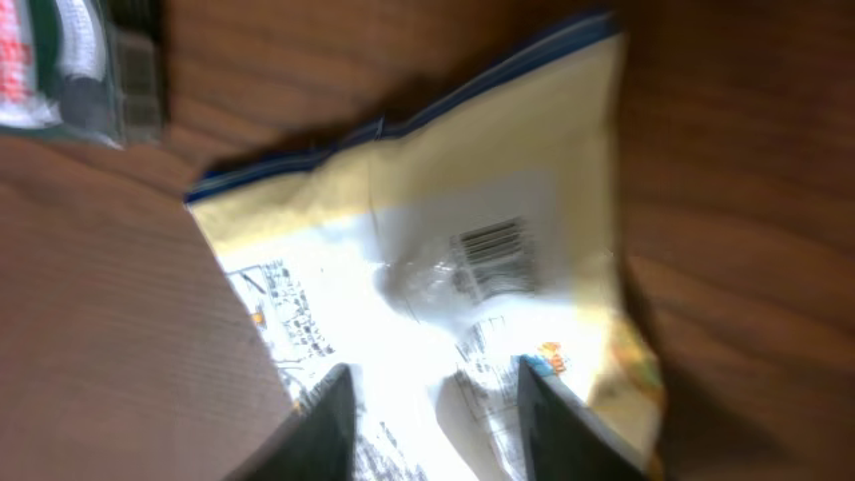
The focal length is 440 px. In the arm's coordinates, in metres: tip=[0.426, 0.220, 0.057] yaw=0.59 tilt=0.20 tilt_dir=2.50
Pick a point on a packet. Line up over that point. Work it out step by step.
Packet: at (410, 241)
Where the gripper would land: (434, 310)
Offset right in the image ≈ -0.007 m
Offset up in the image ≈ 0.023 m
Image right, in the arm's axes = (cos(yaw), sin(yaw)) = (cos(0.59), sin(0.59)) = (0.831, 0.556)
Image up, in the arm's axes = (-sin(yaw), cos(yaw)) = (-0.556, 0.831)
Move = offset right * image right + offset up * image up = -0.007 * (0.831, 0.556) + 0.023 * (-0.556, 0.831) = (-0.019, 0.015) m
Goal = tip + move = (0.426, 0.220) + (-0.019, 0.015) = (0.407, 0.235) m
Distance to move = sqrt((-0.019)^2 + 0.015^2) = 0.024 m
Lined up before the move (within 0.02 m)? 0.024 >= 0.02, so no
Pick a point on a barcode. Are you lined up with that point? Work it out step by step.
Barcode: at (494, 247)
Where the gripper would land: (434, 310)
Offset right in the image ≈ 0.019 m
Offset up in the image ≈ 0.021 m
Image right, in the arm's axes = (cos(yaw), sin(yaw)) = (cos(0.59), sin(0.59)) = (0.831, 0.556)
Image up, in the arm's axes = (-sin(yaw), cos(yaw)) = (-0.556, 0.831)
Move = offset right * image right + offset up * image up = 0.019 * (0.831, 0.556) + 0.021 * (-0.556, 0.831) = (0.004, 0.028) m
Goal = tip + move = (0.426, 0.220) + (0.004, 0.028) = (0.430, 0.248) m
Distance to move = sqrt(0.004^2 + 0.028^2) = 0.028 m
Lined up (within 0.02 m)? 0.028 >= 0.02, so no
